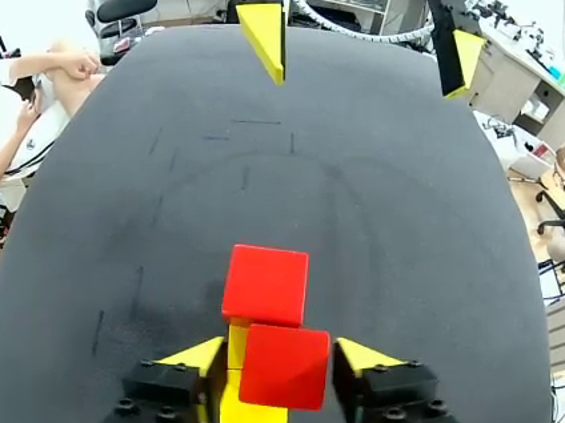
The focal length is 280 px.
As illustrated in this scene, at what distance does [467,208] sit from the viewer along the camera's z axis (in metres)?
0.293

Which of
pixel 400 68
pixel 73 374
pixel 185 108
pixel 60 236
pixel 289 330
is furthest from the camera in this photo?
pixel 400 68

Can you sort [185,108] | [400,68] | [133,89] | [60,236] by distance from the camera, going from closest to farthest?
[60,236], [185,108], [133,89], [400,68]

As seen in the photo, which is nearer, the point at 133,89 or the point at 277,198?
the point at 277,198

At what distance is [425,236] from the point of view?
0.871 ft

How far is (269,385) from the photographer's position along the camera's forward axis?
0.082 metres

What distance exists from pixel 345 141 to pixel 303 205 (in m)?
0.113

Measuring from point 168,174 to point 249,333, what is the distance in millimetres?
233

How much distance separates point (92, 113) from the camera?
1.112 feet

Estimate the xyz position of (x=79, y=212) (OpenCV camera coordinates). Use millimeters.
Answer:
(-220, -4, 247)

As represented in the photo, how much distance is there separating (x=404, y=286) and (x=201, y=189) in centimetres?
21.6

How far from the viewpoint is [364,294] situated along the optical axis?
22.7 cm

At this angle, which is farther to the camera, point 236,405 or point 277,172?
point 277,172

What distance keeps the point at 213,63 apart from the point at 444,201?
1.331 feet

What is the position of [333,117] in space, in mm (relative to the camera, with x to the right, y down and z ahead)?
(67, -125, 352)

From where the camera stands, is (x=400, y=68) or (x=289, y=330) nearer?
(x=289, y=330)

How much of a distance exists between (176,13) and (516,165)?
3.333 meters

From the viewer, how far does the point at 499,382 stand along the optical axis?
7.06 inches

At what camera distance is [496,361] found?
0.192 metres

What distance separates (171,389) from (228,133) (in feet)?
0.967

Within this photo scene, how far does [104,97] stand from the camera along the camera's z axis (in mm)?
362

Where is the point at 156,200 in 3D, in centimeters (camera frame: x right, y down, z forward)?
(-12.6, -1.3, 26.2)

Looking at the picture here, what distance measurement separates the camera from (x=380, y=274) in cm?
23.9
